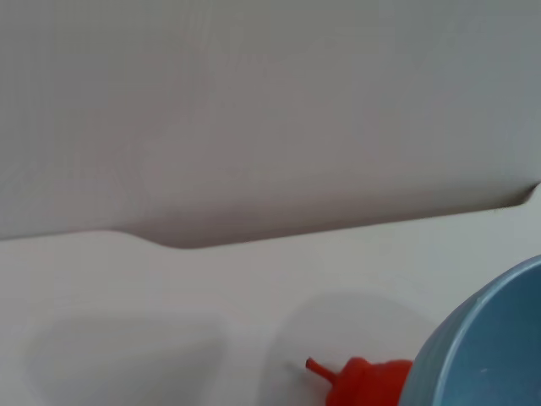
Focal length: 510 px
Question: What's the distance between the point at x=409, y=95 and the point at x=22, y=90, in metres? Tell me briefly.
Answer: Best guess: 0.221 metres.

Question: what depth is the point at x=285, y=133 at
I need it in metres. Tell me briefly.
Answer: Approximately 0.316 metres.

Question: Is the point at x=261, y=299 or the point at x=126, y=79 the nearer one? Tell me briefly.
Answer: Closer: the point at x=126, y=79

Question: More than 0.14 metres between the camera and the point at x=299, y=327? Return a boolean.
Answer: True

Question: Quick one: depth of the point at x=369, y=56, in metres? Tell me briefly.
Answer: Roughly 0.288 metres from the viewpoint.

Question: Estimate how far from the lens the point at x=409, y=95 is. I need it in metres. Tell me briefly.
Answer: Looks like 0.326 metres.

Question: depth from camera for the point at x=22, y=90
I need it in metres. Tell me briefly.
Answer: Roughly 0.238 metres from the viewpoint.

